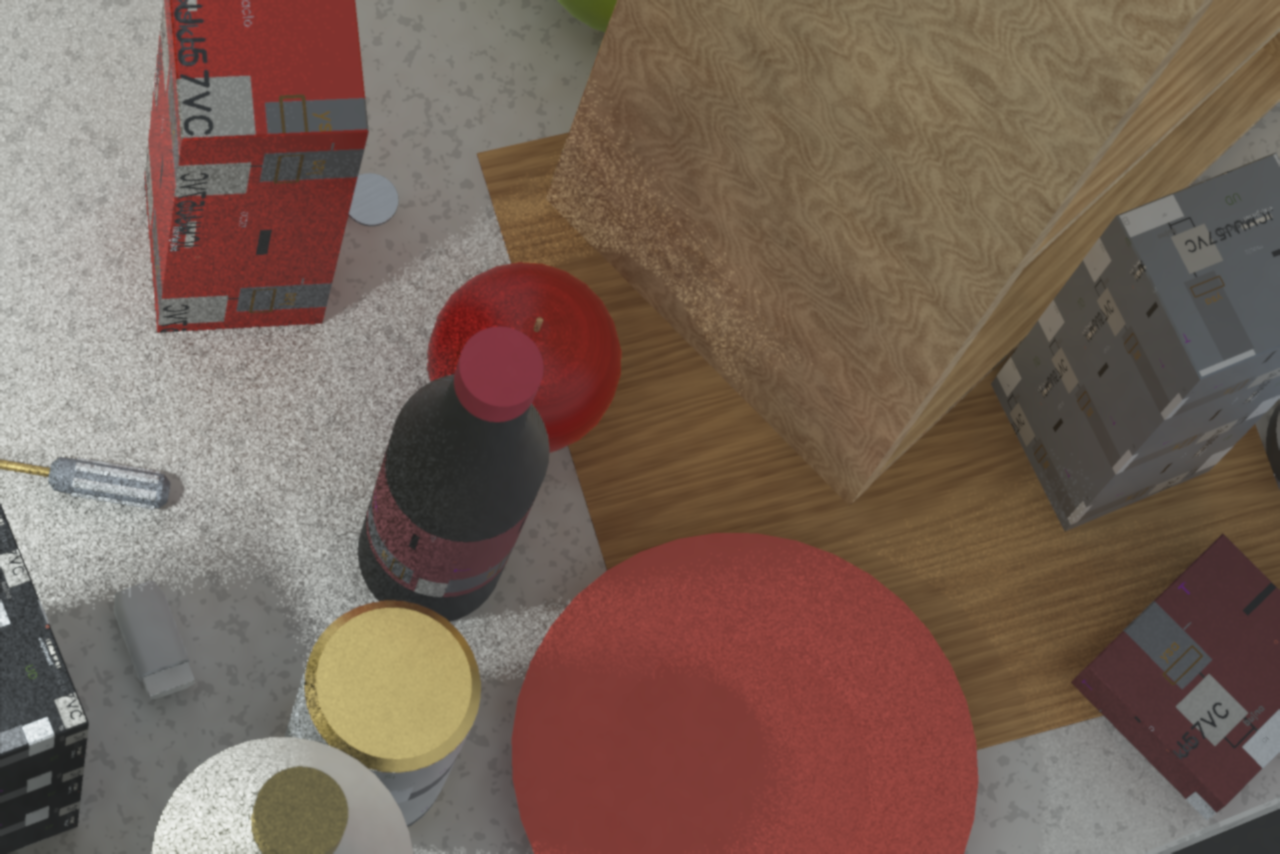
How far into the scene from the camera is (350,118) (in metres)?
1.430

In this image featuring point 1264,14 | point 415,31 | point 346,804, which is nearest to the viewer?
point 346,804

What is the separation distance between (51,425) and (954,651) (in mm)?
382

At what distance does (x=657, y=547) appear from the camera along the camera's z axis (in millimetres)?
1591

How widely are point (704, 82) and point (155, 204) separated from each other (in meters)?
0.249

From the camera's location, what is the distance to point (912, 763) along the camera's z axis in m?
1.591

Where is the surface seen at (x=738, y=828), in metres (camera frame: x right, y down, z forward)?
(0.040, 0.162, 1.578)

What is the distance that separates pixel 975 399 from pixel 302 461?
11.29 inches

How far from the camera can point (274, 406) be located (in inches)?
63.36

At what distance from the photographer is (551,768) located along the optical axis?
156.2 centimetres

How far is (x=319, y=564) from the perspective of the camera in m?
1.591

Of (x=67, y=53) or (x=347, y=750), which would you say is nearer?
(x=347, y=750)

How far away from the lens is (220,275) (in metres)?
1.555

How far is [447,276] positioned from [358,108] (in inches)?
8.49

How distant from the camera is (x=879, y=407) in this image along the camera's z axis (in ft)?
5.060

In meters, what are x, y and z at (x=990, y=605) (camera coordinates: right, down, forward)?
(0.146, 0.074, 1.630)

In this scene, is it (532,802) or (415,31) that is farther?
(415,31)

